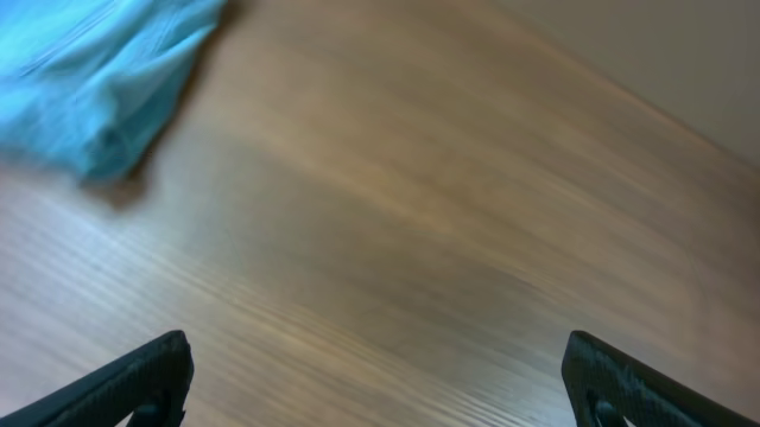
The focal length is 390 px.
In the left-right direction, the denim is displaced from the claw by twenty-two centimetres to the left.
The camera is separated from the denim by twenty-nine centimetres.
